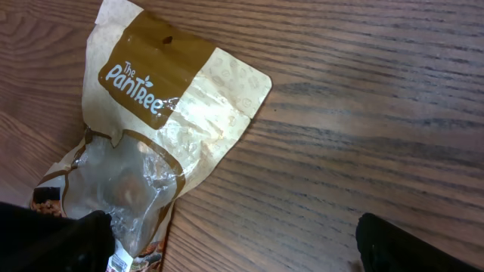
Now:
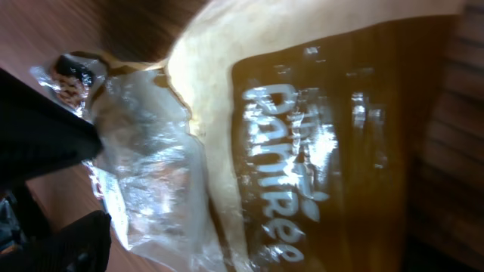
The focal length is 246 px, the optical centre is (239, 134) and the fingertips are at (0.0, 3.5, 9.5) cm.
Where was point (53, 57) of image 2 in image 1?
[30, 194]
